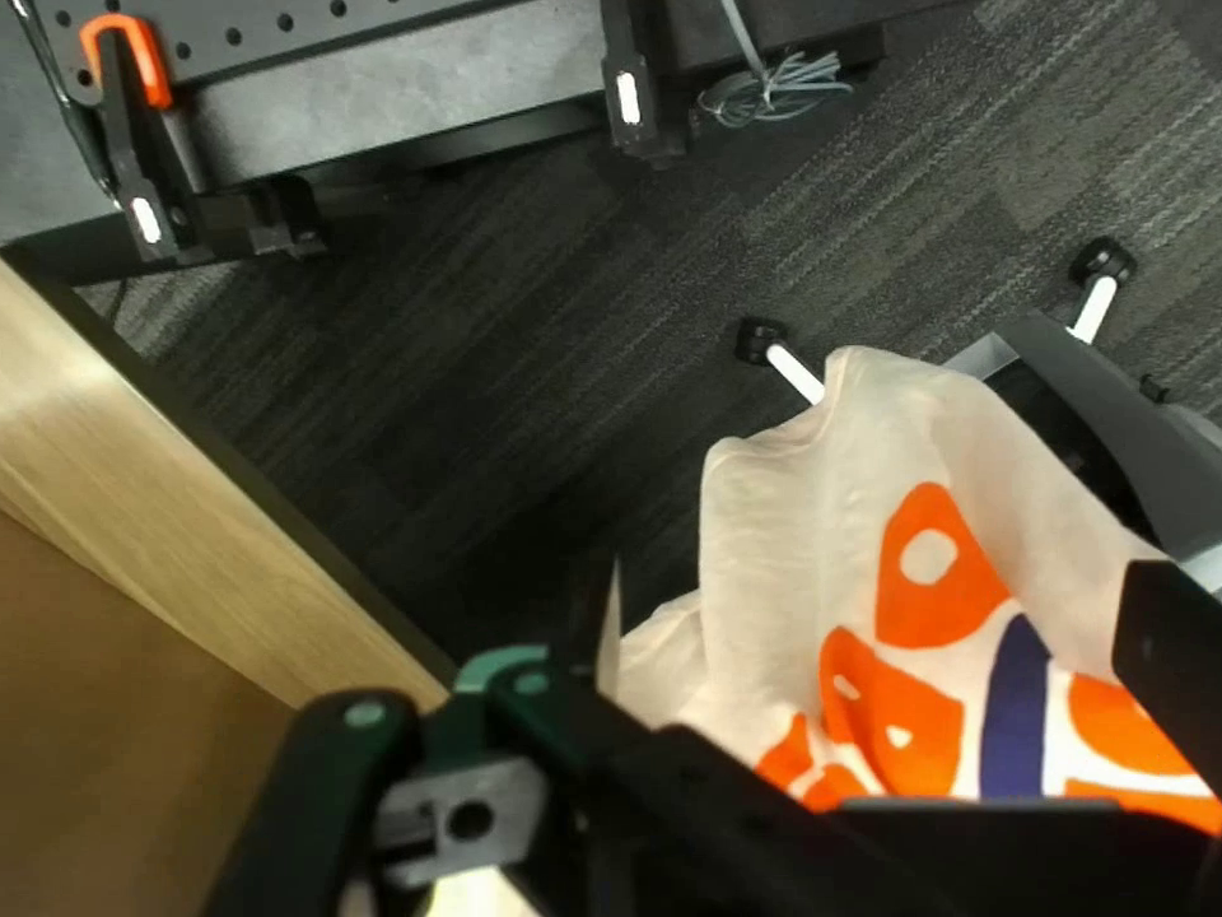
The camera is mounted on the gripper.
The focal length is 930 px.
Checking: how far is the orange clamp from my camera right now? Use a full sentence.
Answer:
Relative to the camera, the orange clamp sits at a depth of 40.9cm.
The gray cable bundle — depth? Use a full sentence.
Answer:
The distance between the lens and the gray cable bundle is 77.2cm.
